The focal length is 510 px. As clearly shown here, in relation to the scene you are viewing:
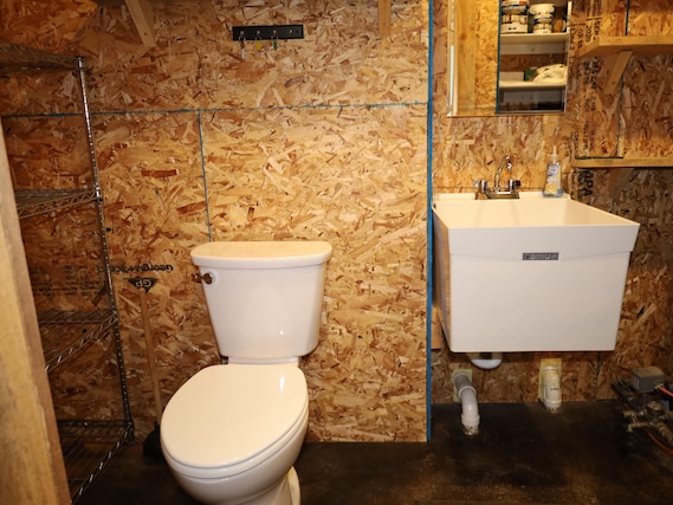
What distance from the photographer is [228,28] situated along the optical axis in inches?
70.7

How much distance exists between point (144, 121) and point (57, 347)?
35.0 inches

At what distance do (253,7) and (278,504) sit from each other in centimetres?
164

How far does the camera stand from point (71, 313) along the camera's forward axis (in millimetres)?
2064

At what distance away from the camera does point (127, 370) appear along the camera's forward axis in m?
2.13

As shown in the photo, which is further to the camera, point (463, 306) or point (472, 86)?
point (472, 86)

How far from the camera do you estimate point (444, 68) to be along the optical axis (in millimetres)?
2033

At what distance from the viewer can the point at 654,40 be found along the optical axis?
1745 millimetres

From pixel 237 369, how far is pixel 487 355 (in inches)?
41.9

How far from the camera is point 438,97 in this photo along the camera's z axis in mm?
2057

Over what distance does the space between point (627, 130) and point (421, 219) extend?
0.97 metres

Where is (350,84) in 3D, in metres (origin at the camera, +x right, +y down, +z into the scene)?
(0.05, -0.60, 1.80)

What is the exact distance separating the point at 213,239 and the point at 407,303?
79cm

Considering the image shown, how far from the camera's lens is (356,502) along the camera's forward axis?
1773mm

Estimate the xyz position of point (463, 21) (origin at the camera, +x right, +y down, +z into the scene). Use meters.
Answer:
(0.51, -0.92, 2.00)

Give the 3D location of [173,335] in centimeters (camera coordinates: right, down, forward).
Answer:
(-66, 33, 206)

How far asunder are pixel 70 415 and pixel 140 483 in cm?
49

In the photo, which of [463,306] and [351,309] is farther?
[351,309]

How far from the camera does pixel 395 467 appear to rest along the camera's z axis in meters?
1.93

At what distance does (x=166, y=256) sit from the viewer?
2.00 meters

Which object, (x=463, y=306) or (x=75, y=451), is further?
(x=75, y=451)
